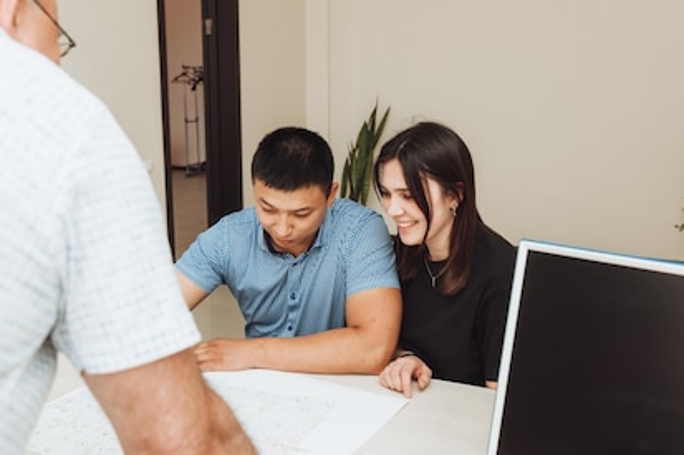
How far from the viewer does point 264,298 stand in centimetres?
206

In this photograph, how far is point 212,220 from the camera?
4820 millimetres

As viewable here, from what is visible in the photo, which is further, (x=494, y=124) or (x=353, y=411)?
(x=494, y=124)

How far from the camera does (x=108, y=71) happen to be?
362 centimetres

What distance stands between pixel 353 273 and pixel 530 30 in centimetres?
342

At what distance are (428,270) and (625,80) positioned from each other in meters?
3.20

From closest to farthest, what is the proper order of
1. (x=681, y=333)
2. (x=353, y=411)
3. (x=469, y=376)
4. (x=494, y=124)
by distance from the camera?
(x=681, y=333) → (x=353, y=411) → (x=469, y=376) → (x=494, y=124)

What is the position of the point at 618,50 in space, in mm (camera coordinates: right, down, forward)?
(1675, -1078, 4600)

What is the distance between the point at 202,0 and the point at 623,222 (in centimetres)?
302

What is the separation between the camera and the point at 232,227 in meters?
2.08

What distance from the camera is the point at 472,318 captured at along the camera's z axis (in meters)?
1.91

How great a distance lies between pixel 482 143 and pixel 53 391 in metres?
3.95

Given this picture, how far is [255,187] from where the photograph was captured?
77.6 inches

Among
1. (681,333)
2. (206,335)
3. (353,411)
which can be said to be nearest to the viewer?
(681,333)

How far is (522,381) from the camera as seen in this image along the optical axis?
1.01m

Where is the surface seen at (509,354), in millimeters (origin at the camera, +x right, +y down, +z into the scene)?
(229, 176, 1023)

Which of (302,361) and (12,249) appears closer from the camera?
(12,249)

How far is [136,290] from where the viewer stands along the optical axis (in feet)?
2.13

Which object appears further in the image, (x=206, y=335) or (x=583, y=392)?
(x=206, y=335)

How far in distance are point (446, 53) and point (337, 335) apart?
12.1 ft

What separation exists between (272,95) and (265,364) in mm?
3661

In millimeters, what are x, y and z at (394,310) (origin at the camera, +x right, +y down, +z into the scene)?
(130, 207, 1831)

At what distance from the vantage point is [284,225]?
1929 mm
